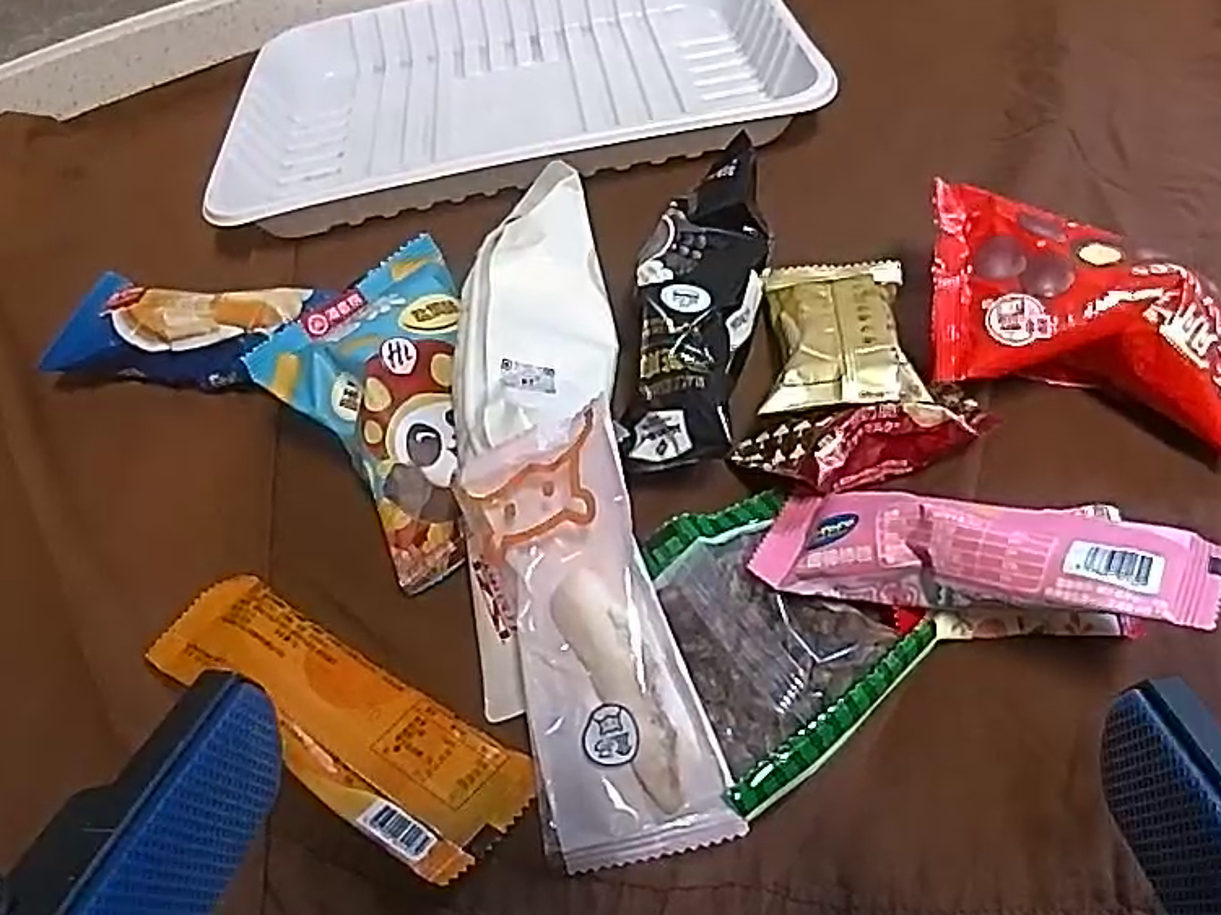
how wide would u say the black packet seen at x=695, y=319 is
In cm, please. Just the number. 4.1
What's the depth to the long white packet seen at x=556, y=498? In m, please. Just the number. 0.256
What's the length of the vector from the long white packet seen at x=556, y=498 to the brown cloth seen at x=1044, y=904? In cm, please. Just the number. 16.0
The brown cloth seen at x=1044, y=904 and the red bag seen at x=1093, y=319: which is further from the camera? red bag
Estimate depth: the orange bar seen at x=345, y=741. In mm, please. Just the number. 247
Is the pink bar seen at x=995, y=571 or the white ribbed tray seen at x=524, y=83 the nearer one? pink bar
